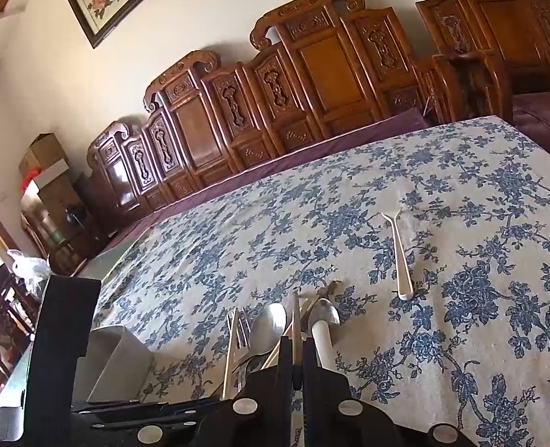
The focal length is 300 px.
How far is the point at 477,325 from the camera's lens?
0.177 m

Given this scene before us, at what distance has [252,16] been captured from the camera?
1174 mm

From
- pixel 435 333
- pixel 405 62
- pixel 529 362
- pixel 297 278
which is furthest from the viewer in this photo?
pixel 405 62

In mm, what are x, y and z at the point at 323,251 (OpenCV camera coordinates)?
(57, 32, 351)

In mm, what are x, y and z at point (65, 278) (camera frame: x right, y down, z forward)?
(-101, 21, 119)

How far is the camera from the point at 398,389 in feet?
0.557

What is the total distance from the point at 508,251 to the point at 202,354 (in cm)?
32.5

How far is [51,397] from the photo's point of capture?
0.300ft

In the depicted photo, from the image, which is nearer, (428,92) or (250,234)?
(250,234)

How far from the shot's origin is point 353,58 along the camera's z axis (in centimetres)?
108.8

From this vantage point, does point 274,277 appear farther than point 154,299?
No

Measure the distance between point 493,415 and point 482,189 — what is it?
27.7 cm

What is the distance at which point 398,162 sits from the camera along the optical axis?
468 mm

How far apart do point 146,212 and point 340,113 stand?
1.283 m

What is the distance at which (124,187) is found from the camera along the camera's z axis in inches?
71.51

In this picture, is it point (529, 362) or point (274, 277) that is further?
point (274, 277)

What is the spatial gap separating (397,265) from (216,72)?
137.6cm

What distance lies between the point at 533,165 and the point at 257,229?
43.4 centimetres

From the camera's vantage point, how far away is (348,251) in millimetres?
331

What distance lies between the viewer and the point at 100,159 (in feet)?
5.938

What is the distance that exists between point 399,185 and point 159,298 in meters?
0.409

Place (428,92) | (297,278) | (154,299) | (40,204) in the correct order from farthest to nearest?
(40,204)
(428,92)
(154,299)
(297,278)

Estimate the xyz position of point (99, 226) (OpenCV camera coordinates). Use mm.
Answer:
(-1255, -25, 1917)
